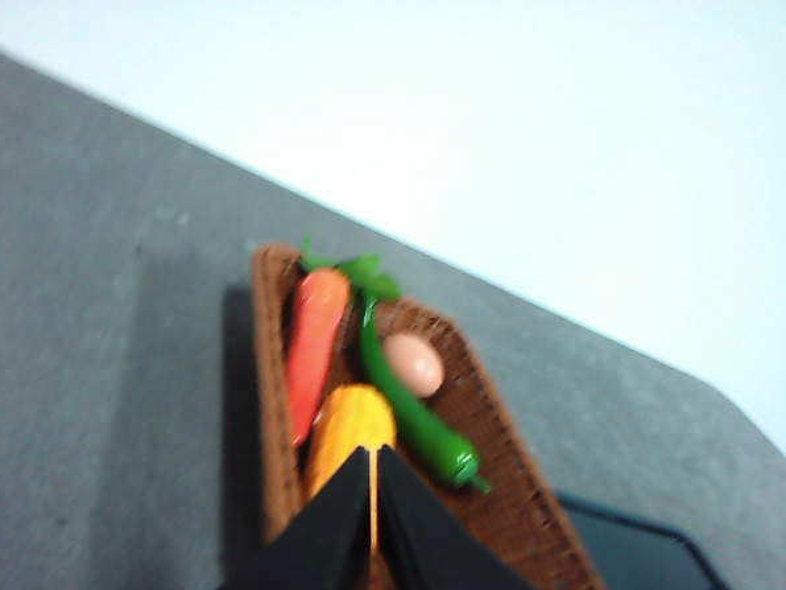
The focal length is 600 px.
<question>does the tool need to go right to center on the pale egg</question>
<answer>yes</answer>
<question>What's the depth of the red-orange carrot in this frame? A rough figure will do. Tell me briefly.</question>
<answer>Approximately 40 cm.</answer>
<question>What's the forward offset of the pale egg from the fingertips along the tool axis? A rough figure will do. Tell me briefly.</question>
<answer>Looks like 32 cm.</answer>
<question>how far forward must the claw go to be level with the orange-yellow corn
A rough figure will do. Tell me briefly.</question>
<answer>About 18 cm along the axis.</answer>
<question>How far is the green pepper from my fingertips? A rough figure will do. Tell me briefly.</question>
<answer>It measures 30 cm.</answer>
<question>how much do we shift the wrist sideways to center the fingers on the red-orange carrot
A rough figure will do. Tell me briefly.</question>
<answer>About 4 cm left, I think.</answer>
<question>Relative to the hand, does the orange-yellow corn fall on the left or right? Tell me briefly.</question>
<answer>Easy: left.</answer>
